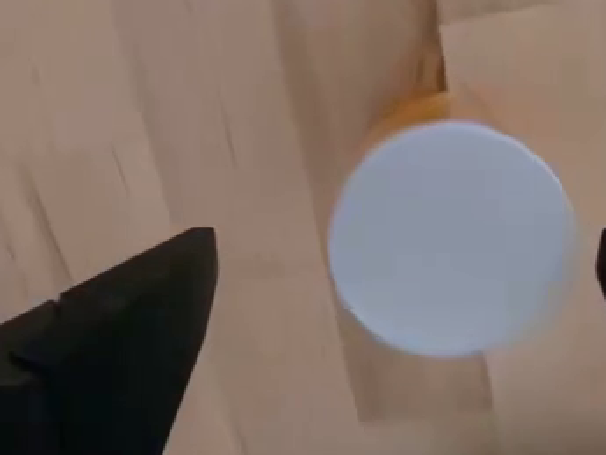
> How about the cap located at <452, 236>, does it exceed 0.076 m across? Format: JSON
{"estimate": false}
